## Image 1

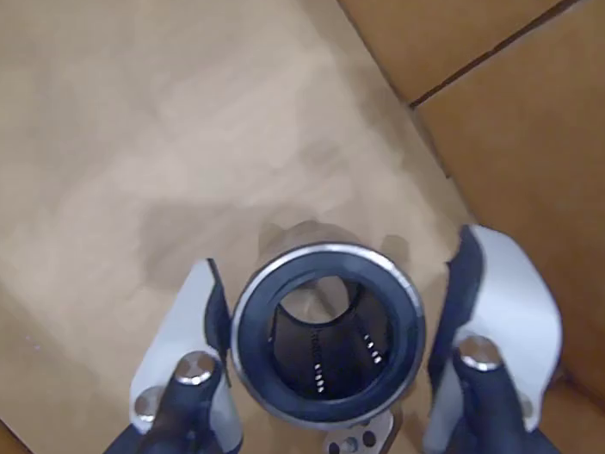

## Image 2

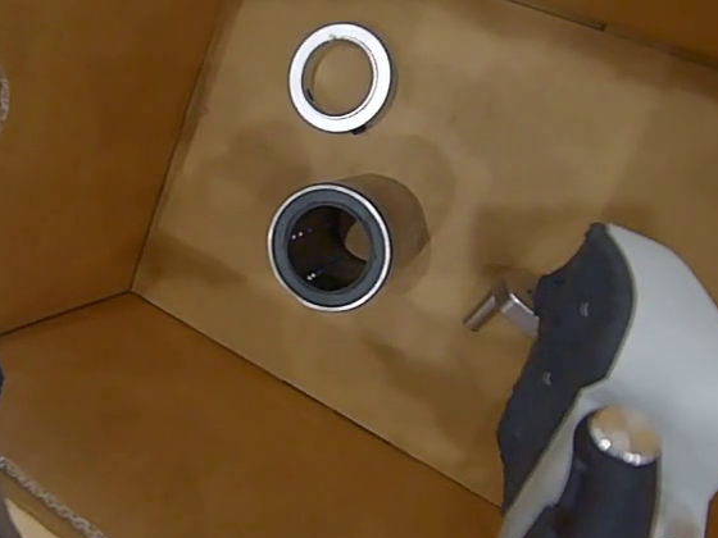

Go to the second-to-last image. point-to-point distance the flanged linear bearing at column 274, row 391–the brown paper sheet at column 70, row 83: 13.6 cm
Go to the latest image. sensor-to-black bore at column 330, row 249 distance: 27.2 cm
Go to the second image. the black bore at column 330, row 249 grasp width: 4.9 cm
